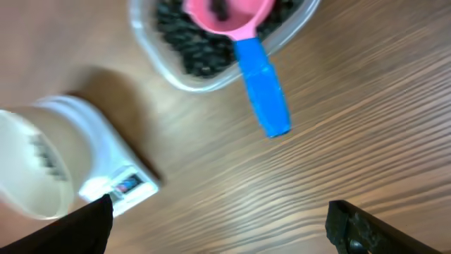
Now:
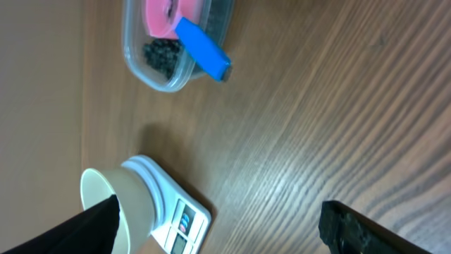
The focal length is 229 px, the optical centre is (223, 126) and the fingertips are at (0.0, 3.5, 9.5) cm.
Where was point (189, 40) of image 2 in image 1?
[257, 87]
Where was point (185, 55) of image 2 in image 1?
[235, 72]
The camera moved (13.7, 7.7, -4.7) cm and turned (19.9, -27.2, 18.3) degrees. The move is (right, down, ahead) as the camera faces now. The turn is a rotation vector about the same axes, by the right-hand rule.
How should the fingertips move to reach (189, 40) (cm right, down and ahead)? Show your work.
Match in image 1: (257, 87)
Lens distortion: small
With the camera's turn undone = (257, 87) rotated by (-19.9, 27.2, -18.3) degrees = (381, 137)
Parallax in x = 381 - 189 = 192 px
Pixels from centre = 381 - 223 = 158 px
Depth = (focal length * move right - pixels from centre * move ahead) / parallax = (229 * 13.7 - 158 * (-4.7)) / 192 = (3137.3 - (-742.6)) / 192 = 3879.9 / 192 = 20.2 cm
Right of the camera = (x - centre x) * depth / focal length = (189 - 223) * 20.2 / 229 = -3.0 cm
Down from the camera = (y - centre y) * depth / focal length = (40 - 126) * 20.2 / 229 = -7.6 cm
From the fingertips = (right, down, depth) - fingertips = (-3.0, -7.6, 20.2) - (0.0, 3.5, 9.5) = (-3.0, -11.1, 10.7) cm
Would closing now pinch that exact spot? no
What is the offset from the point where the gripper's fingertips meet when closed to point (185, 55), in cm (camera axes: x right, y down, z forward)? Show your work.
Match in image 1: (235, 72)
Lens distortion: small
With the camera's turn undone = (235, 72) rotated by (-19.9, 27.2, -18.3) degrees = (346, 131)
Parallax in x = 346 - 185 = 161 px
Pixels from centre = 346 - 223 = 123 px
Depth = (focal length * move right - pixels from centre * move ahead) / parallax = (229 * 13.7 - 123 * (-4.7)) / 161 = (3137.3 - (-578.1)) / 161 = 3715.4 / 161 = 23.1 cm
Right of the camera = (x - centre x) * depth / focal length = (185 - 223) * 23.1 / 229 = -3.8 cm
Down from the camera = (y - centre y) * depth / focal length = (55 - 126) * 23.1 / 229 = -7.2 cm
From the fingertips = (right, down, depth) - fingertips = (-3.8, -7.2, 23.1) - (0.0, 3.5, 9.5) = (-3.8, -10.7, 13.6) cm
Would closing now pinch that exact spot? no
